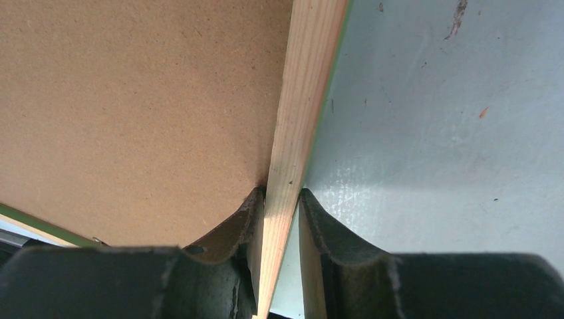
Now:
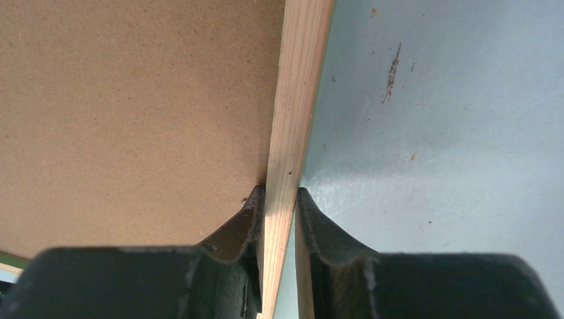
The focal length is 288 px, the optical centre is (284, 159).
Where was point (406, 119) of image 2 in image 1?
[479, 61]
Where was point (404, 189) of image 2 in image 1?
[466, 157]
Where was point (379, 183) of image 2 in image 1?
[432, 149]
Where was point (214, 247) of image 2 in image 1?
on the gripper
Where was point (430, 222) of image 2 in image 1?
[496, 199]
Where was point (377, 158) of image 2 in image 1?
[433, 116]
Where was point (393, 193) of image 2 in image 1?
[450, 162]
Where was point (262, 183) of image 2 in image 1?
moved
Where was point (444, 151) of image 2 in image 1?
[529, 105]
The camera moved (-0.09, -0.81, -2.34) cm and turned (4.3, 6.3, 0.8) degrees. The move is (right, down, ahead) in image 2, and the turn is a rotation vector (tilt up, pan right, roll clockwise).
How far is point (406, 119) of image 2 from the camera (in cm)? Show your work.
Match in image 1: (479, 61)
Lens distortion: small
Corrected for the turn = (479, 61) rotated by (-4.3, -6.3, -0.8) degrees = (431, 88)
Disparity in y = 88 - 119 = -31 px
Pixels from centre = 88 - 159 = -71 px
Depth = (focal length * move down - pixels from centre * move ahead) / disparity = (288 * (-0.81) - (-71) * (-2.34)) / (-31) = (-233.28 - 166.14) / (-31) = -399.42 / (-31) = 12.9 cm
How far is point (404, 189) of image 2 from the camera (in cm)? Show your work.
Match in image 1: (466, 157)
Lens distortion: small
Corrected for the turn = (466, 157) rotated by (-4.3, -6.3, -0.8) degrees = (425, 176)
Disparity in x = 425 - 404 = 21 px
Pixels from centre = 425 - 284 = 141 px
Depth = (focal length * move right - pixels from centre * move ahead) / disparity = (288 * (-0.09) - 141 * (-2.34)) / 21 = (-25.92 - (-329.94)) / 21 = 304.02 / 21 = 14.5 cm
